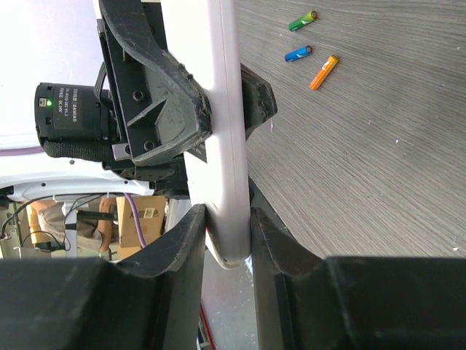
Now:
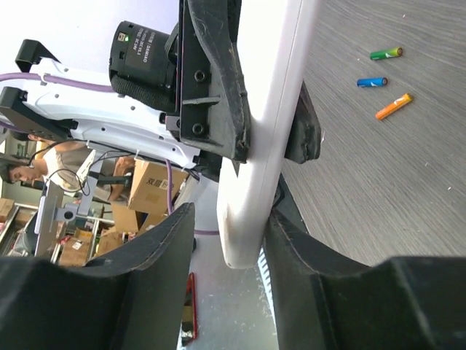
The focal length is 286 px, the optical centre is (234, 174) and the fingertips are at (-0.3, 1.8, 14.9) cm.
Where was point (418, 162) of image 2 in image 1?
[361, 122]
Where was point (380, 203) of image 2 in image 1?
[339, 175]
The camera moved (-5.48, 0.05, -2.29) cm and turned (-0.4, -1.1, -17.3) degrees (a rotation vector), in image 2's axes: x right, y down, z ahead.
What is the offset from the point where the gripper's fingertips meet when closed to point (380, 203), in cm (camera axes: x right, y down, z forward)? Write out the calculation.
Same point in image 1: (339, 175)
Lens distortion: small
Corrected for the turn = (339, 175) rotated by (0.4, 1.1, 17.3) degrees = (340, 205)
Parallax in x = 340 - 380 = -40 px
Pixels from centre = 340 - 234 = 106 px
Depth = (focal length × move right - pixels from centre × move ahead) / parallax = (286 × (-5.48) - 106 × (-2.29)) / (-40) = (-1567.28 - (-242.74)) / (-40) = -1324.54 / (-40) = 33.1 cm
Right of the camera ≈ 17.0 cm
Down from the camera ≈ 3.3 cm
Offset = (right, down, depth) - fingertips = (17.0, 3.3, 33.1) - (-0.3, 1.8, 14.9) = (17.3, 1.5, 18.2) cm
Between the fingers? no
